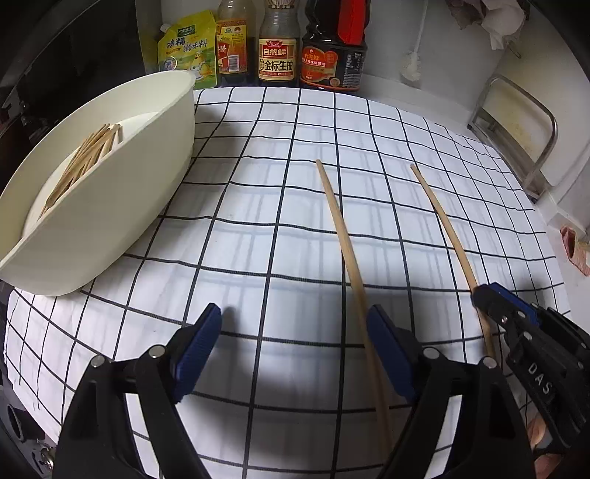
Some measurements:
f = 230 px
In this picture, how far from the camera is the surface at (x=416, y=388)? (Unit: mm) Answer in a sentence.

The surface at (x=416, y=388) has a depth from the camera of 58 mm.

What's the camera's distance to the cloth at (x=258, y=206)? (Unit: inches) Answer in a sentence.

The estimated depth of the cloth at (x=258, y=206) from the camera is 6.6 in.

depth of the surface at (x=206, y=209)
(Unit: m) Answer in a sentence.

From the viewpoint of this photo, the surface at (x=206, y=209) is 0.165 m away.

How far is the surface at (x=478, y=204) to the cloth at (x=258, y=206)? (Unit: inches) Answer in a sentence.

From the surface at (x=478, y=204) to the cloth at (x=258, y=206) it is 9.7 in.

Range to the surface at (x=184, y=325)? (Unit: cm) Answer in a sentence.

The z-distance from the camera to the surface at (x=184, y=325) is 11.8 cm.

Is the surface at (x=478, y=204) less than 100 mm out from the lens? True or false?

False.

